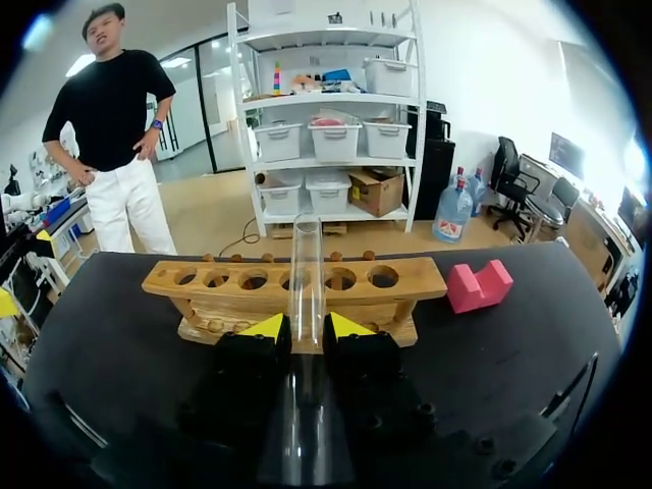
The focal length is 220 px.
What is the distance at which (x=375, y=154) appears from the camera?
124.5 centimetres

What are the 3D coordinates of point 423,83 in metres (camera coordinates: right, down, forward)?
(0.668, -0.931, 0.922)

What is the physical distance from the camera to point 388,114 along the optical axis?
1498 mm

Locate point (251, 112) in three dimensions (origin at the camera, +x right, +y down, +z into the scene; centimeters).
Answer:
(-54.7, -110.6, 162.9)

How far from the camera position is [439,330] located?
0.588 feet

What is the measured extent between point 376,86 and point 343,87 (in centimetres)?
20.4

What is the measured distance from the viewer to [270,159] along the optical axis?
1305 millimetres

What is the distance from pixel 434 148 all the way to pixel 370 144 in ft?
1.831

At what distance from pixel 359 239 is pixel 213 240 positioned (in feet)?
3.878

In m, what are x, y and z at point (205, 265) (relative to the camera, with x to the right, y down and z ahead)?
(-0.088, 0.023, 0.160)

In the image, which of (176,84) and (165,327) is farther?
(176,84)

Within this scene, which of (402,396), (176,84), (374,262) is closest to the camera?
(402,396)

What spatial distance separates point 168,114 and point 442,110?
12.767 ft

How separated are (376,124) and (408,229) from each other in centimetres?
84.0

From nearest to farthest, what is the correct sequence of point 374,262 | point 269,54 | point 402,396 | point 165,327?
1. point 402,396
2. point 374,262
3. point 165,327
4. point 269,54

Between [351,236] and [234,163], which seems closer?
[351,236]

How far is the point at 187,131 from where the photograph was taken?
285.2cm

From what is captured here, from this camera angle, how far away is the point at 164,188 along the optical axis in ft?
9.803

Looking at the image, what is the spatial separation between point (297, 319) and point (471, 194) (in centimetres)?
210.6

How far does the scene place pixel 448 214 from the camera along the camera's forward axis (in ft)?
4.355

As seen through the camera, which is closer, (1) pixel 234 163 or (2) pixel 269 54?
(2) pixel 269 54

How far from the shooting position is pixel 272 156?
4.228 ft

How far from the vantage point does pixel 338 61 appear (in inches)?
49.52
